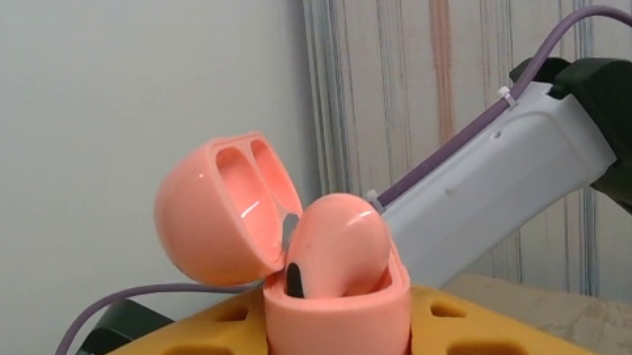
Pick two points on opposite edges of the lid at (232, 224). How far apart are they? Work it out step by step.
Physical span ≈ 2.1 cm
Edge pixels: (196, 151), (259, 277)
Apparent span = √((259 - 196)² + (277 - 151)²) = 141 px
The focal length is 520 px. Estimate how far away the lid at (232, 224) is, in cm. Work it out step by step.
Distance = focal length · physical span / apparent span = 520 · 2.1 / 141 = 7.7 cm
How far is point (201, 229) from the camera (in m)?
0.074
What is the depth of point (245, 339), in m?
0.074
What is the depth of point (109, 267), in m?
0.754
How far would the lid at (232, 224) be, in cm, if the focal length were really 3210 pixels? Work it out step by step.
Distance = focal length · physical span / apparent span = 3210 · 2.1 / 141 = 47.8 cm
